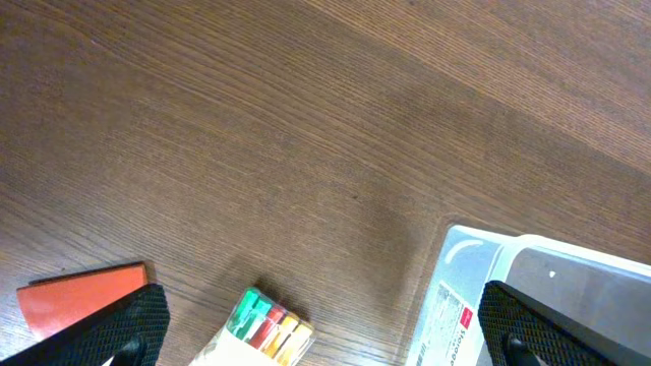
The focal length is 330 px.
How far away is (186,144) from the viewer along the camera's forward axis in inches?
10.68

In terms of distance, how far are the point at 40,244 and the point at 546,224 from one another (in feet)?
1.446

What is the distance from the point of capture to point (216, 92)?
27.1 cm

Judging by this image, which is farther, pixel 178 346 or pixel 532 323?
pixel 178 346

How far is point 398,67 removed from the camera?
285 millimetres

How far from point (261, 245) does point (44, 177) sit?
0.182 metres

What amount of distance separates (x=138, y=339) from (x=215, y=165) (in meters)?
0.206

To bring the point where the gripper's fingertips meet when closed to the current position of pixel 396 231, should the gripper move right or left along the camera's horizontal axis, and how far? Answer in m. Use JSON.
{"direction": "right", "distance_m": 0.063}

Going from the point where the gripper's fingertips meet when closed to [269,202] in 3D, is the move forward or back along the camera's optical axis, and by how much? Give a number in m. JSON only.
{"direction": "forward", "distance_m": 0.185}

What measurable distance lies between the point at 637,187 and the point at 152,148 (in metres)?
0.445

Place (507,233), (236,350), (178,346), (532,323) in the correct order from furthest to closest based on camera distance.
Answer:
1. (507,233)
2. (178,346)
3. (236,350)
4. (532,323)

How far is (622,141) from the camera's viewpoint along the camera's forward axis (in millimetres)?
309

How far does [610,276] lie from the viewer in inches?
12.44

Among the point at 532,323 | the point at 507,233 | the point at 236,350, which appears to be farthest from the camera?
the point at 507,233

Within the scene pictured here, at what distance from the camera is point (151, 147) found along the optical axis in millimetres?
269

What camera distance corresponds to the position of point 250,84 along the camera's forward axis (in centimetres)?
27.3

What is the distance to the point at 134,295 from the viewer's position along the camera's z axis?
0.270ft

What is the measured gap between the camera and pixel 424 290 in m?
0.299

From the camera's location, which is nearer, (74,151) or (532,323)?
(532,323)

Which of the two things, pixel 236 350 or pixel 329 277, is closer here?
pixel 236 350

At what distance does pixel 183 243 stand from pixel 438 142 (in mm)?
236

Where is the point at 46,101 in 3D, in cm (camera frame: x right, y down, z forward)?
(-22.2, -6.6, 25.9)

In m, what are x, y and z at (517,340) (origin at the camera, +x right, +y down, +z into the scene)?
(0.046, 0.038, 0.079)

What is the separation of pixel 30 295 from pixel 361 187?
0.280 meters

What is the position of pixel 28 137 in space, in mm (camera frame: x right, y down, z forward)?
(-236, -37, 260)

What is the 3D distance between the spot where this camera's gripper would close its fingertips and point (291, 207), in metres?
0.190

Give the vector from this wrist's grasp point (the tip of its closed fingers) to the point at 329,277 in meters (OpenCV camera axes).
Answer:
(0.003, 0.048, 0.194)
